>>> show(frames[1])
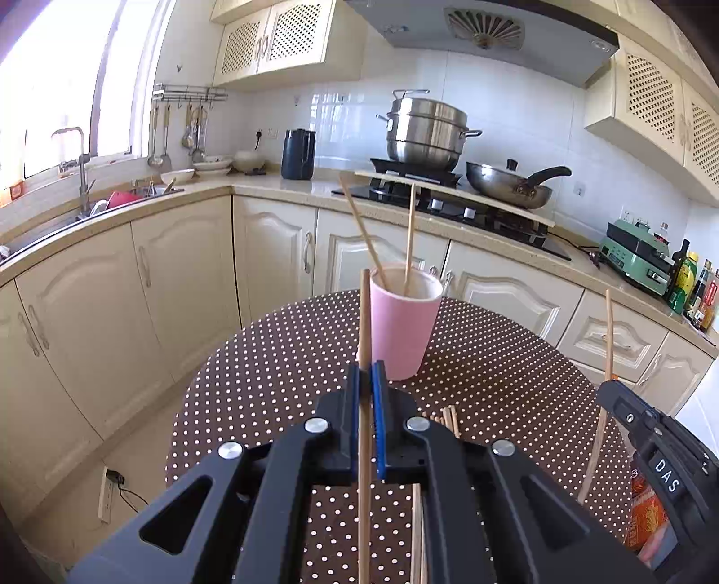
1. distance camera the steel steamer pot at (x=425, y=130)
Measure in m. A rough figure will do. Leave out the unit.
0.76
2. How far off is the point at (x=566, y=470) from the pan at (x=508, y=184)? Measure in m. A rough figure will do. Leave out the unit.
0.76
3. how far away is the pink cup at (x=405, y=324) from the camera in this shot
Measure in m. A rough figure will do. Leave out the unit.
0.27
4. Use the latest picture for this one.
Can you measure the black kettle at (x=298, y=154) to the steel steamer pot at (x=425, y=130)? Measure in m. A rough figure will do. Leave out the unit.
0.56
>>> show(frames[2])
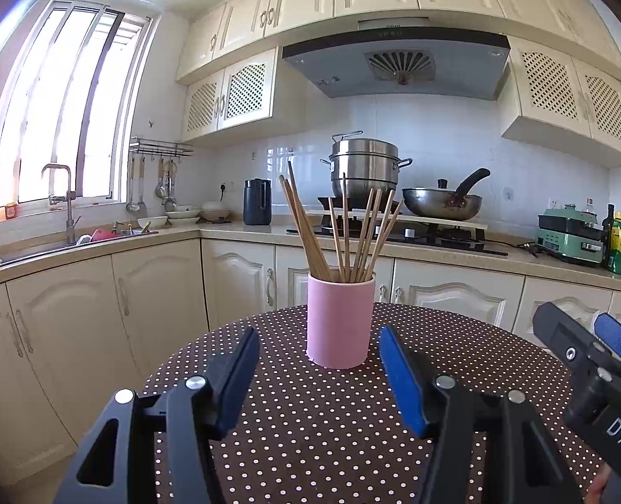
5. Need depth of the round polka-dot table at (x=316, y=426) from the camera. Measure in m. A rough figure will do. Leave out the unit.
0.20
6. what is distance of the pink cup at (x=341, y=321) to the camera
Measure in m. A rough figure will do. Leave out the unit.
0.28
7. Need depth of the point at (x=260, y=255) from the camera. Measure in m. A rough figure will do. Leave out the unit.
0.94
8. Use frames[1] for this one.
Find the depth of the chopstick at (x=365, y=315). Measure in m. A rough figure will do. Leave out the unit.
0.16
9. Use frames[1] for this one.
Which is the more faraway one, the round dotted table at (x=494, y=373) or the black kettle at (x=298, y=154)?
black kettle
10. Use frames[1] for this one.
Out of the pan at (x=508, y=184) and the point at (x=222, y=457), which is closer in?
point at (x=222, y=457)
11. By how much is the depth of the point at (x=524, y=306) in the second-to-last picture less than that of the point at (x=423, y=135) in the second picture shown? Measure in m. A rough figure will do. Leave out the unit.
0.45
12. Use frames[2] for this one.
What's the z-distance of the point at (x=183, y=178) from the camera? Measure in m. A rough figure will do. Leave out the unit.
1.53
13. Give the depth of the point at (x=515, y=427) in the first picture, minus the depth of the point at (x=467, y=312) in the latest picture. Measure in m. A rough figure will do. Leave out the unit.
-0.38
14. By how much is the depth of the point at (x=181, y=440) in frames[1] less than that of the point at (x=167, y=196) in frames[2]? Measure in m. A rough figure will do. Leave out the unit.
1.24
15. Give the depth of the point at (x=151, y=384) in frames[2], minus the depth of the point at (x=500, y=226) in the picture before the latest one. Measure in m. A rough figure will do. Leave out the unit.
-0.57
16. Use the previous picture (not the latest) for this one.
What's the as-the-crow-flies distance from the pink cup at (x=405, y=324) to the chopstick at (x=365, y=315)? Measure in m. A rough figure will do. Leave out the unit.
0.13
